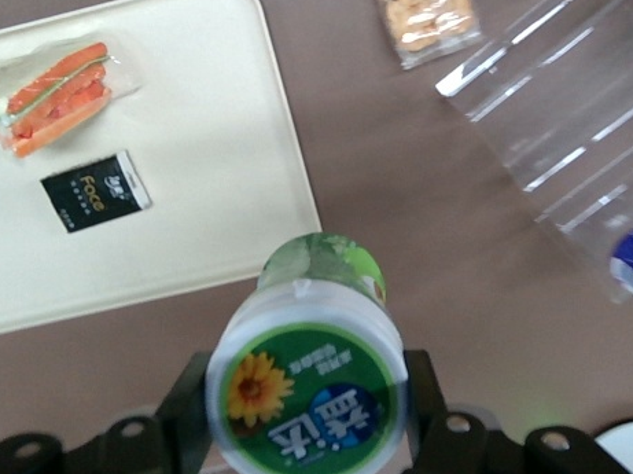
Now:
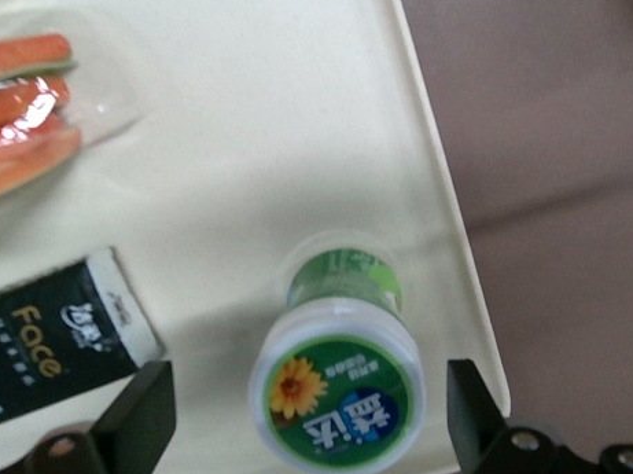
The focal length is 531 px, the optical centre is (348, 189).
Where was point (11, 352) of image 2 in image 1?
[79, 197]
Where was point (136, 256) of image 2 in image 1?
[138, 155]
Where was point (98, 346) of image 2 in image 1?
[122, 197]
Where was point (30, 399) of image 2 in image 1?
[88, 220]
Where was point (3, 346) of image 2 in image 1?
[75, 194]
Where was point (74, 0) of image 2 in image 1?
[109, 25]
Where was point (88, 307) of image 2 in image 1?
[117, 177]
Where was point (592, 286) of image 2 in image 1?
[365, 182]
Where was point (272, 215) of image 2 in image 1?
[208, 138]
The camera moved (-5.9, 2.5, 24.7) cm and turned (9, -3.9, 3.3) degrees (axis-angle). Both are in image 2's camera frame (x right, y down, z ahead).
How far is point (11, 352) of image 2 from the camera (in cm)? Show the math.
Match in image 1: (79, 197)
Lens distortion: small
Corrected for the turn = (79, 197) rotated by (-9, 3.9, -3.3) degrees = (122, 294)
Disparity in x = 122 - 11 = 111 px
Pixels from centre = 122 - 348 = -226 px
Depth = (focal length · move right - pixels from centre · move ahead) / disparity = (531 · (-5.9) - (-226) · 24.7) / 111 = (-3132.9 - (-5582.2)) / 111 = 2449.3 / 111 = 22.1 cm
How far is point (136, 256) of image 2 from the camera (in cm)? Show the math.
Match in image 1: (138, 155)
Lens distortion: small
Corrected for the turn = (138, 155) rotated by (-9, 3.9, -3.3) degrees = (179, 249)
Disparity in x = 179 - 136 = 43 px
Pixels from centre = 179 - 348 = -169 px
Depth = (focal length · move right - pixels from centre · move ahead) / disparity = (531 · (-5.9) - (-169) · 24.7) / 43 = (-3132.9 - (-4174.3)) / 43 = 1041.4 / 43 = 24.2 cm
